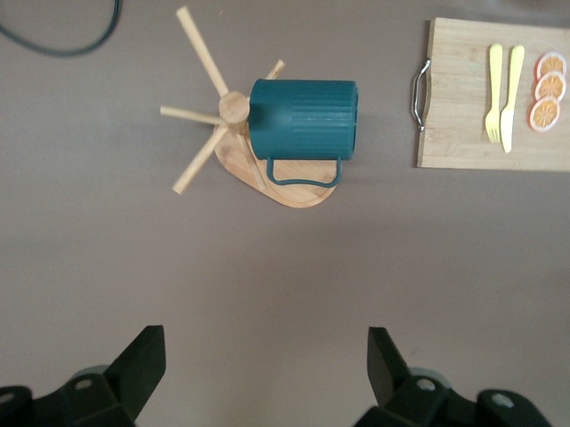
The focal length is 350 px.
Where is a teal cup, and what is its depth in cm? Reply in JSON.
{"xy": [301, 119], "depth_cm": 32.0}
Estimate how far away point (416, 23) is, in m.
0.561
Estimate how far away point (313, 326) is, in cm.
63.1
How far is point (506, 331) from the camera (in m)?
0.694
